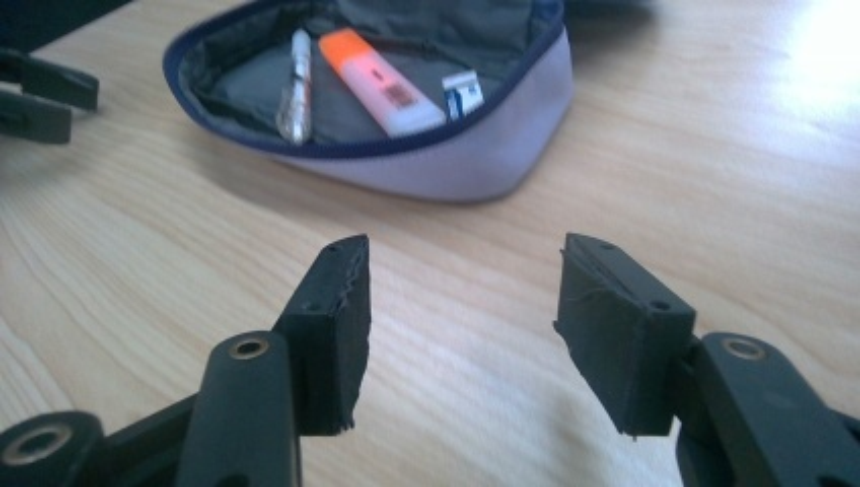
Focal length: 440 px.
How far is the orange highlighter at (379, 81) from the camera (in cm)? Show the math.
True size ≈ 2.4 cm
Endpoints: (361, 102), (393, 68)
Apparent size = √((393 − 361)² + (102 − 68)²) = 47 px
Distance = focal length × true size ÷ apparent size = 440 × 2.4 ÷ 47 = 22.5 cm
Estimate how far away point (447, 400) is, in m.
0.13
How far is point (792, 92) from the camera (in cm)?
19.1
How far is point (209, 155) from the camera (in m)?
0.25
